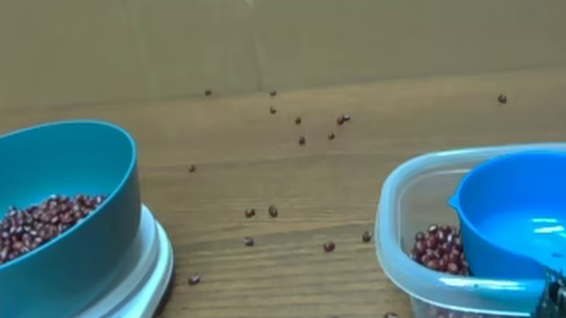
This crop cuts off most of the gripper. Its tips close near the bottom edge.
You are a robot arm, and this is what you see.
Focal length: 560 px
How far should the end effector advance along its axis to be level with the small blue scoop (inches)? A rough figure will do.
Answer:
About 7 inches
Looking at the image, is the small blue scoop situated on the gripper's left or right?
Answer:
Right
